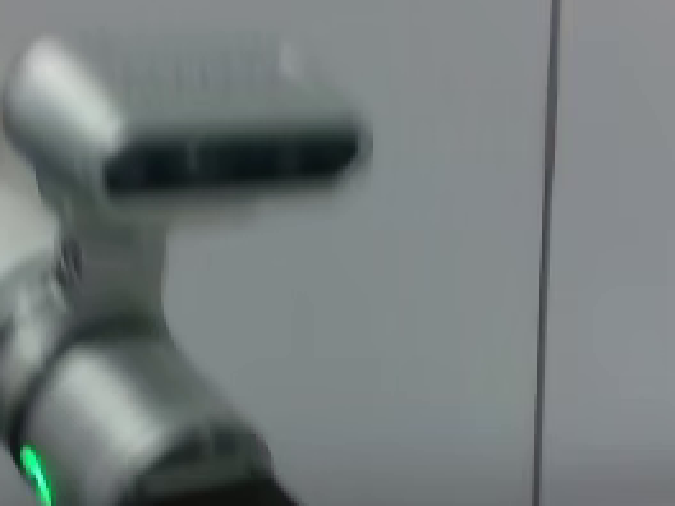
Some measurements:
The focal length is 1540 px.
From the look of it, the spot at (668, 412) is 0.811 metres from the camera.
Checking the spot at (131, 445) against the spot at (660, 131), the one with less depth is the spot at (131, 445).
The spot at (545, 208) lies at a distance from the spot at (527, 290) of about 0.043 metres.
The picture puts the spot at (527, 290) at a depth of 0.782 metres.
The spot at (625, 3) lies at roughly 0.734 metres from the camera.
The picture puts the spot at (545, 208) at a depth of 0.770 metres.
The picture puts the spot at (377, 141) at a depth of 0.746 metres.
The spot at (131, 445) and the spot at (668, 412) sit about 0.449 metres from each other.
